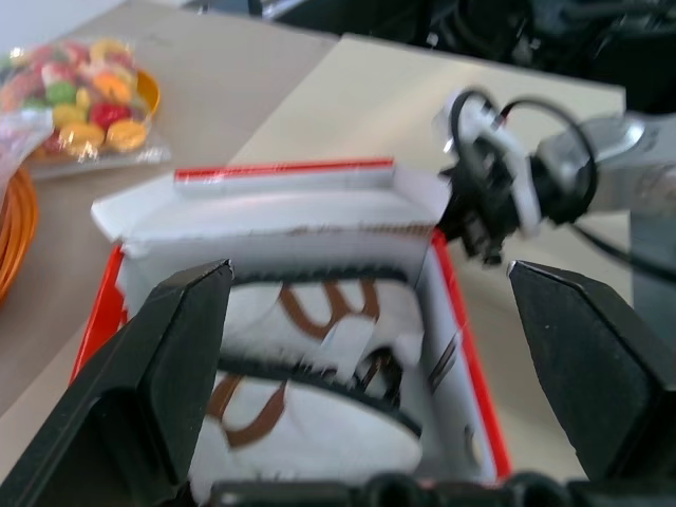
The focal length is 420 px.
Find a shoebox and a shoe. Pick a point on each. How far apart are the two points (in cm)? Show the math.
Shoebox: at (330, 219), depth ≈ 24.8 cm
Shoe: at (327, 324), depth ≈ 23.2 cm
Offset in the image plane ≈ 6.0 cm
Depth offset = 24.8 - 23.2 = 1.6 cm
Total distance = √(offset in the image plane² + depth offset²) = √(6.0² + 1.6²) = 6.2 cm
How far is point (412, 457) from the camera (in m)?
0.195
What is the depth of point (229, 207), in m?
0.256
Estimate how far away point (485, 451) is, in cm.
18.4
